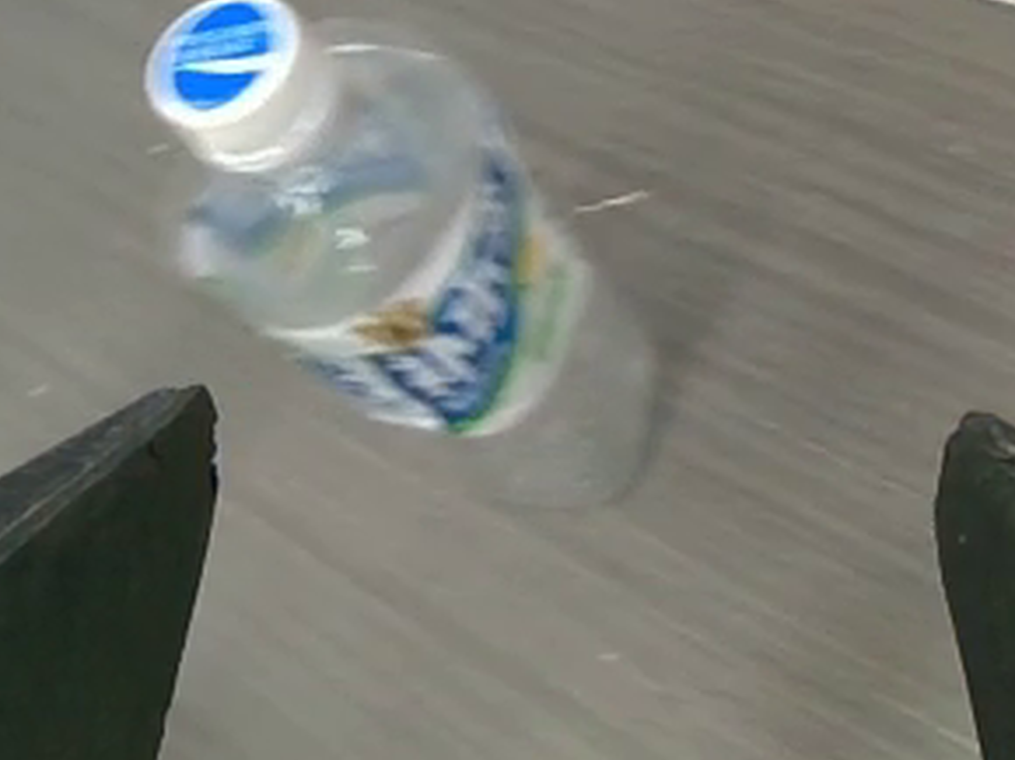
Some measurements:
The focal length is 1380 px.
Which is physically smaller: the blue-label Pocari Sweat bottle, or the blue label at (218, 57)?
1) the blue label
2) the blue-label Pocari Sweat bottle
1
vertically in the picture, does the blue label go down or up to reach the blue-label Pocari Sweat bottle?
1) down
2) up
1
